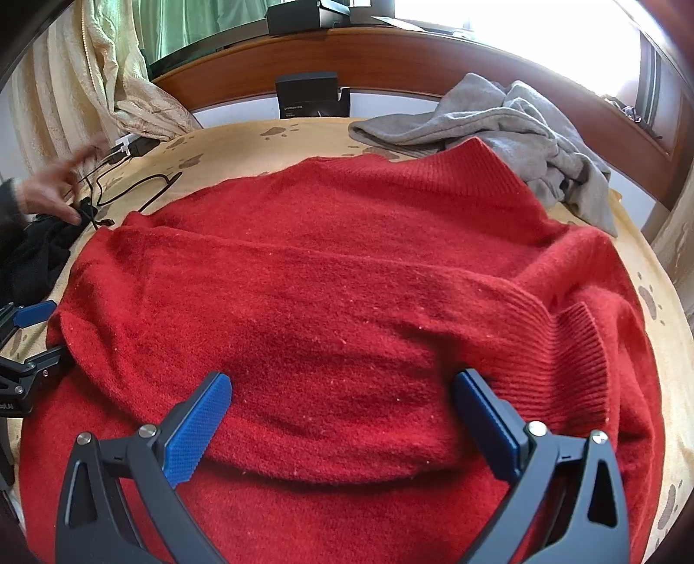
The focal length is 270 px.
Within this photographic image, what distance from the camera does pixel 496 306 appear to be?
111mm

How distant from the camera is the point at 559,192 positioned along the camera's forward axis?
0.20m

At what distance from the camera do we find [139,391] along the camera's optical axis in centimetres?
9.6

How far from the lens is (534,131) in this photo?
16.3cm

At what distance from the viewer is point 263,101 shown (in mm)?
368

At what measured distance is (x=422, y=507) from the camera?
0.247 feet

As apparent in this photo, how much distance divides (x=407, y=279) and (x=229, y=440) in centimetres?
11.1

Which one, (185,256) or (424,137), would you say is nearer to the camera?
(185,256)

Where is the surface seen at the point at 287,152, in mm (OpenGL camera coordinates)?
(-65, 170, -279)

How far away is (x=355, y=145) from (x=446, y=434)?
0.997ft

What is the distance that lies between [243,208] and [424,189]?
0.463 feet

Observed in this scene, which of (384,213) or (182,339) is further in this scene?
(384,213)

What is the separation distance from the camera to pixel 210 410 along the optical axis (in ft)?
0.28

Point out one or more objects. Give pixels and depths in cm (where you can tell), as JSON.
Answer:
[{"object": "ribbed hem", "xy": [576, 352]}, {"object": "red sweater", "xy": [347, 278], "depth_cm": 13.6}, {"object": "grey garment", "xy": [499, 125], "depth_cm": 18.2}]

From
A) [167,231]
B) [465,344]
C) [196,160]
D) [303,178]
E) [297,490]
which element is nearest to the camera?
[297,490]

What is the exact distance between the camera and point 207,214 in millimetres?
188

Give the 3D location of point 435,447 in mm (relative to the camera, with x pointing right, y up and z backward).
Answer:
(36, -58, -86)

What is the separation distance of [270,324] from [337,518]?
0.09 metres
